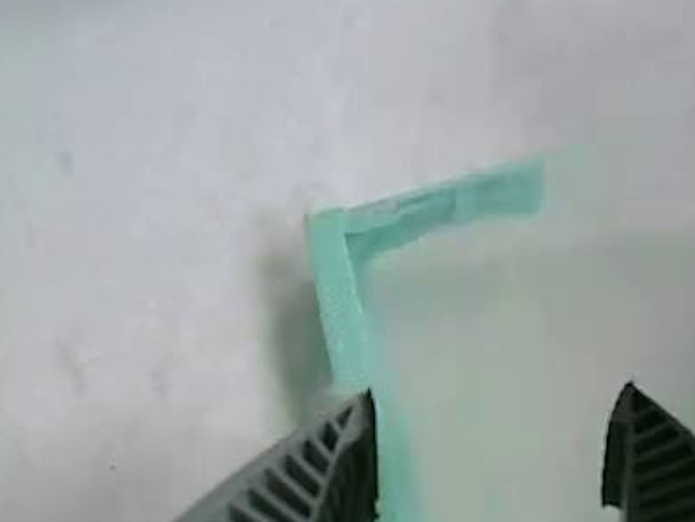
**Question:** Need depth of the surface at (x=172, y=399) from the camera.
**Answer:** 0.227m.

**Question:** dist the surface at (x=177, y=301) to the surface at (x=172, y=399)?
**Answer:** 0.027m.

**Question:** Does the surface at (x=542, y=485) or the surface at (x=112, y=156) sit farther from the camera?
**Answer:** The surface at (x=112, y=156).

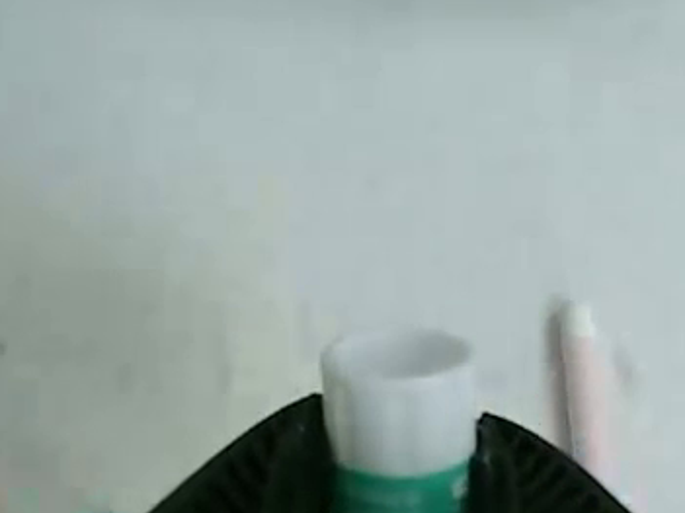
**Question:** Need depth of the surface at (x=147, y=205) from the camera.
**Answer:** 0.356m.

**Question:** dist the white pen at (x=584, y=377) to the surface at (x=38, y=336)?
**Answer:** 0.207m.

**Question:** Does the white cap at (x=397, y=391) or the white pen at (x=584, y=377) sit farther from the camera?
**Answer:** The white pen.

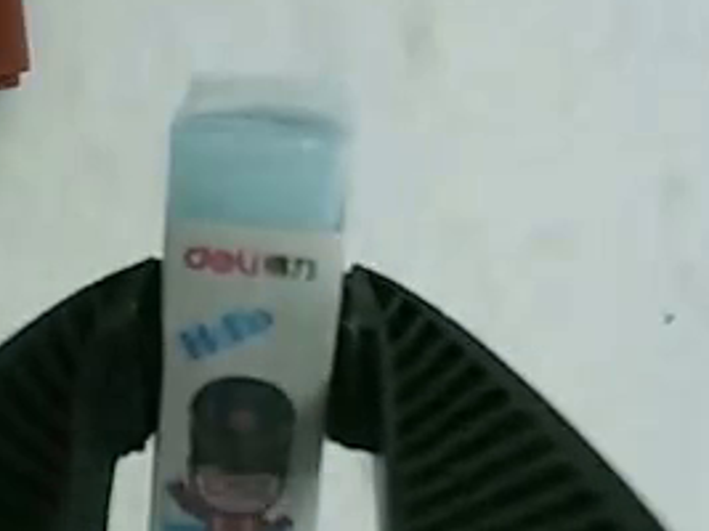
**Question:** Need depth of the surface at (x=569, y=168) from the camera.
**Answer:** 0.257m.

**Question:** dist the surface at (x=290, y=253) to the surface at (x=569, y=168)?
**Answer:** 0.144m.

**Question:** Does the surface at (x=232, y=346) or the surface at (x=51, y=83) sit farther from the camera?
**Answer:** The surface at (x=51, y=83).

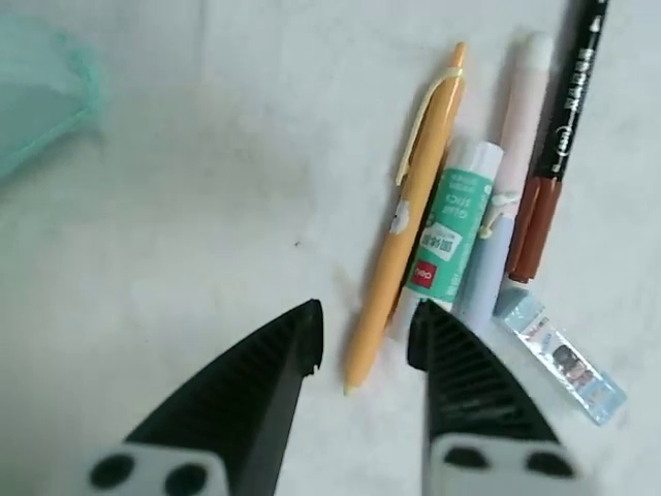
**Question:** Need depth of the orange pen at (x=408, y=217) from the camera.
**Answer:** 0.206m.

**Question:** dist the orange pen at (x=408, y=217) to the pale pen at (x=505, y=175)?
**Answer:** 0.048m.

